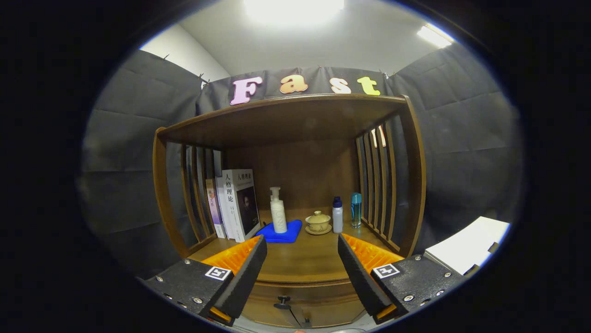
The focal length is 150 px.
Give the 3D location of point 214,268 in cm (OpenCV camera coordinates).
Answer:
(-5.3, 6.8, 6.4)

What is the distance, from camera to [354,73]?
1.14 m

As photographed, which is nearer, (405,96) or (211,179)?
(405,96)

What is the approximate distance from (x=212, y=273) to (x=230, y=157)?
57.6 cm

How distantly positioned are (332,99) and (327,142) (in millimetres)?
334

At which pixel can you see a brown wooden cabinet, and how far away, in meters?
(295, 115), 0.279 meters

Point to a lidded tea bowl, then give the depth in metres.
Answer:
(318, 222), 0.429 metres

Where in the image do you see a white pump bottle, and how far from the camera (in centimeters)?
(277, 212), 45.7 centimeters

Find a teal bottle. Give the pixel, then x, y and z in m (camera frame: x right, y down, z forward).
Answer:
(355, 210), at (0.181, 0.138, 0.450)

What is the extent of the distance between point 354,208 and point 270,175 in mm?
328

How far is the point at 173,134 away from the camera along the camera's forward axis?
0.832 ft

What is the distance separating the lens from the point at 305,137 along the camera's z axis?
485 mm

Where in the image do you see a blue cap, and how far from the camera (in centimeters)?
(337, 203), 43.8 centimeters

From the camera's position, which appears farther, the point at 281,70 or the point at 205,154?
the point at 281,70

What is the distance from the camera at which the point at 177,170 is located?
730mm

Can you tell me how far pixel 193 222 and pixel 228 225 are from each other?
0.12 m

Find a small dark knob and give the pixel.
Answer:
(282, 303)

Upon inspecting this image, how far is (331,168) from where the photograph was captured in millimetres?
546

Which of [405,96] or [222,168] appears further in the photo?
[222,168]

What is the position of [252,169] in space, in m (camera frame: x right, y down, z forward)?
(-0.183, -0.016, 0.566)

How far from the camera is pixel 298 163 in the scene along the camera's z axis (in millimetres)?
554

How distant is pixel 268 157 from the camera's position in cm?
56.0

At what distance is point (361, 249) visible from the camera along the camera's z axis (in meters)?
0.10
